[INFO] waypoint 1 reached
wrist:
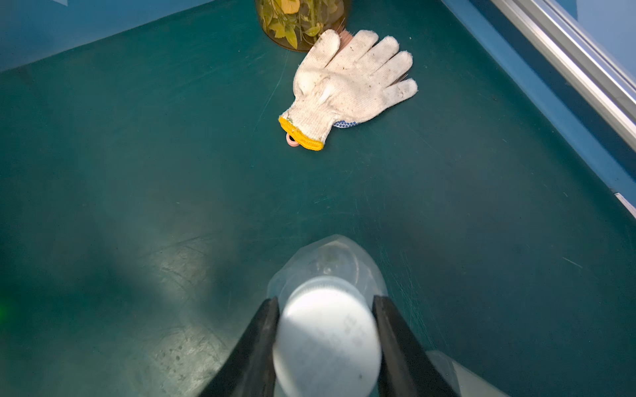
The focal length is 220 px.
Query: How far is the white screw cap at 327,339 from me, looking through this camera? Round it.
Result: 8 centimeters
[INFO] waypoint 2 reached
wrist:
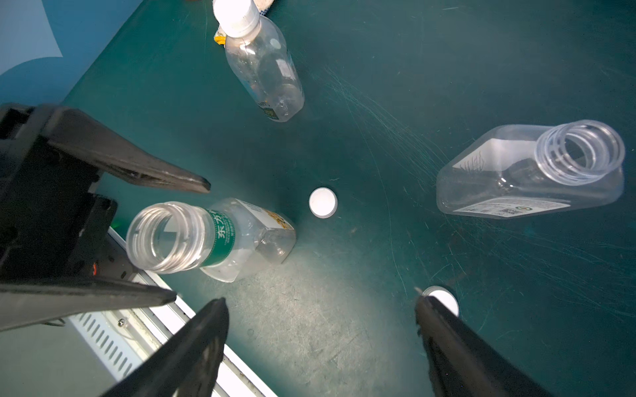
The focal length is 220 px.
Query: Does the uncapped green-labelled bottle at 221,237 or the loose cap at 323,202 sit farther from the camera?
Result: the loose cap
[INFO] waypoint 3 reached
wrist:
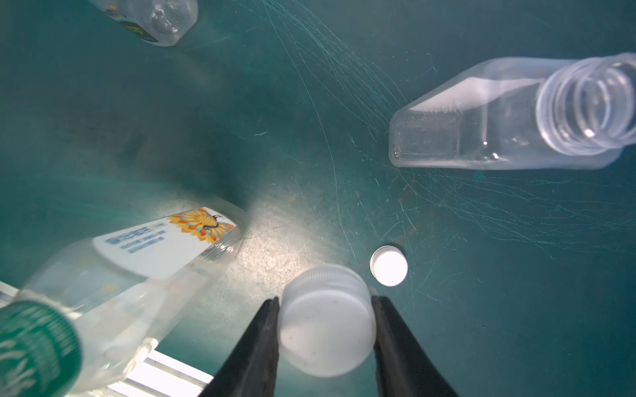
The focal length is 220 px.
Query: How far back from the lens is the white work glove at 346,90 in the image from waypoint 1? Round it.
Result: 30 centimeters
